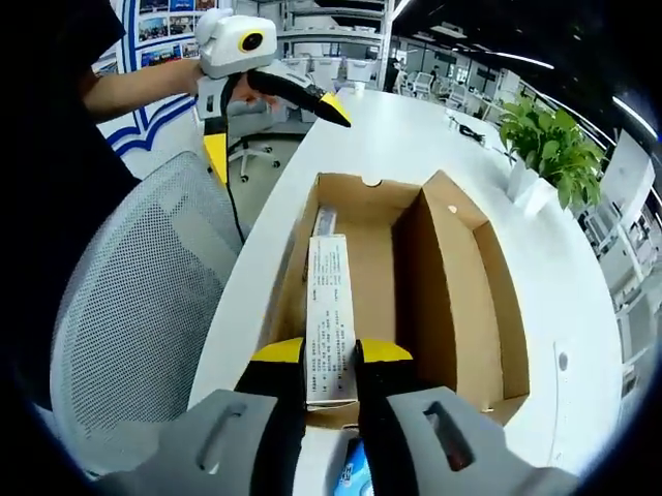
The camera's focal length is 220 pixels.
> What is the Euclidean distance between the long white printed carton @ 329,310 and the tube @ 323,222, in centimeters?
Approximately 20.1 centimeters
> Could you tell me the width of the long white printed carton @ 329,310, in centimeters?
Approximately 2.7 centimeters
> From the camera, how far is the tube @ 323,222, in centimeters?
Approximately 31.4 centimeters
